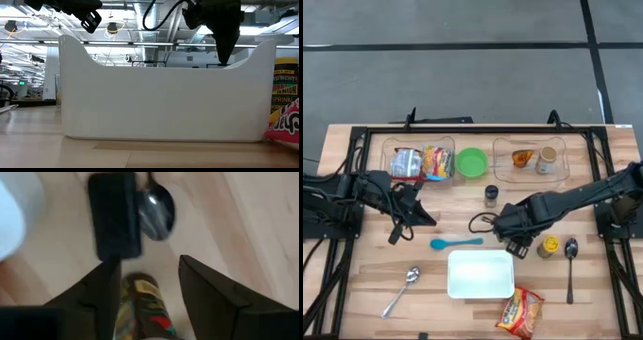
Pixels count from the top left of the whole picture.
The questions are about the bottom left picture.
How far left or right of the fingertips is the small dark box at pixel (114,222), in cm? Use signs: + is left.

2

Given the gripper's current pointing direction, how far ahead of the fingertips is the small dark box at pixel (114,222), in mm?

29

